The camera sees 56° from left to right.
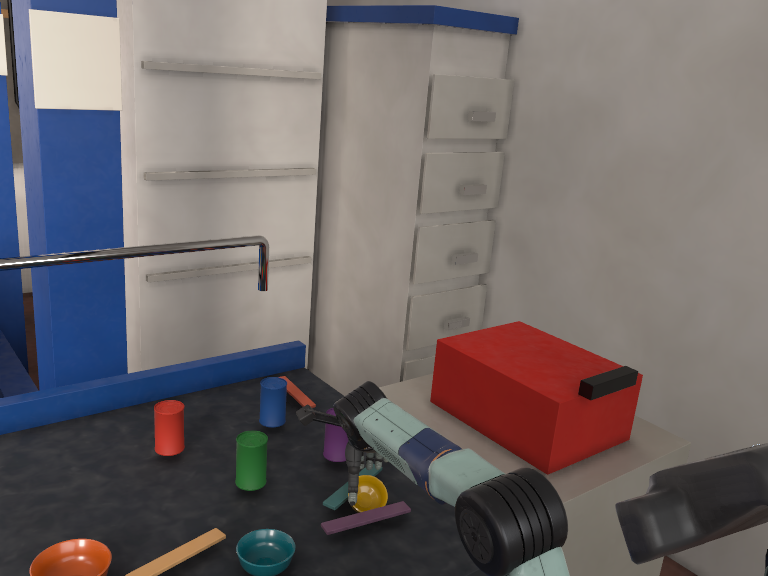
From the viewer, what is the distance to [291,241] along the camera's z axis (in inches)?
140.54

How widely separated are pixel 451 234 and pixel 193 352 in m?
1.344

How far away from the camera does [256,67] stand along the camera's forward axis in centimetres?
318.9

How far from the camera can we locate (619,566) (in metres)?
1.962

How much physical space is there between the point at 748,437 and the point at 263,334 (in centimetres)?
221.3

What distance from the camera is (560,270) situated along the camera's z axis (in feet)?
10.234

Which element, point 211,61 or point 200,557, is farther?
point 211,61

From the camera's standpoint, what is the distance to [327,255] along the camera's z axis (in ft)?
12.324

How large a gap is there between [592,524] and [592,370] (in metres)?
0.397

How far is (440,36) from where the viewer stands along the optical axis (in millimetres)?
2945

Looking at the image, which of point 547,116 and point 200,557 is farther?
point 547,116

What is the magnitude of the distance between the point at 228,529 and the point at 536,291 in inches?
86.25

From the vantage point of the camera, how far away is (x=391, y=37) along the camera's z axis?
3129 mm

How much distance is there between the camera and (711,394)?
2.638 meters

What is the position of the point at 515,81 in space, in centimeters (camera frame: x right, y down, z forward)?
(58.5, -91.9, 318.7)

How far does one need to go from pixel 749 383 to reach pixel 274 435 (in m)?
1.761

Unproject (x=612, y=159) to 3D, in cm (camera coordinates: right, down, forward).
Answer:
(90.8, -51.1, 284.5)

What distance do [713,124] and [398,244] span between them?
1380mm

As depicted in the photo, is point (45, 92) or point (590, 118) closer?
point (45, 92)

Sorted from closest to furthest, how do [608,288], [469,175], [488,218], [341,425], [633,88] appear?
1. [341,425]
2. [633,88]
3. [608,288]
4. [469,175]
5. [488,218]

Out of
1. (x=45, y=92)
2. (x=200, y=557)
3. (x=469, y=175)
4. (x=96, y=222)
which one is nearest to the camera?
(x=200, y=557)

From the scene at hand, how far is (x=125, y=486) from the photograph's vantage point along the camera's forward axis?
56.37 inches

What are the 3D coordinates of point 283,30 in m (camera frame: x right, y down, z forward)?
(-0.451, -1.156, 3.216)
